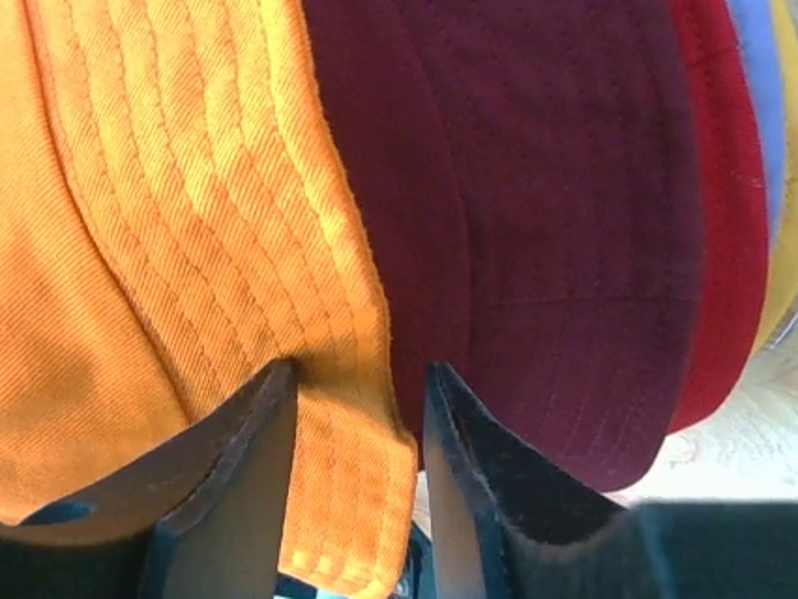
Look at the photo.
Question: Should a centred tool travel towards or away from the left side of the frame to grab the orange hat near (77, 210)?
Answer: Towards.

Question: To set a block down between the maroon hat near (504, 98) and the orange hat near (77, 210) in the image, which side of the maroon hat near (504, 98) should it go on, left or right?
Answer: Left.

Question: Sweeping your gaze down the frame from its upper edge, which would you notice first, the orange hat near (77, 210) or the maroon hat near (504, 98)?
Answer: The maroon hat.

